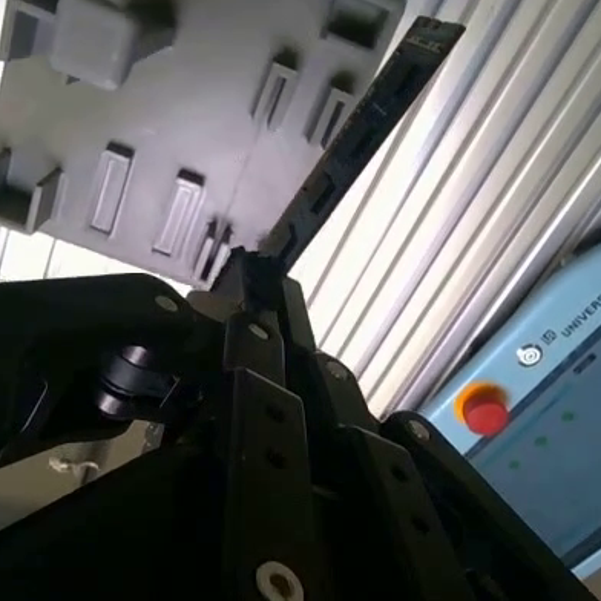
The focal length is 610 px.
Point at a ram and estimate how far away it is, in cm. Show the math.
Position in the image: (361, 129)
Opposite edges: (277, 258), (443, 21)
Apparent size = sqrt((443 - 277)^2 + (258 - 21)^2) = 289 px
Actual size: about 6.9 cm
Distance = focal length * actual size / apparent size = 610 * 6.9 / 289 = 14.6 cm
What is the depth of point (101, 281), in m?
0.106
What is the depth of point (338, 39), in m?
0.317
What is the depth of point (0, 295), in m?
0.090
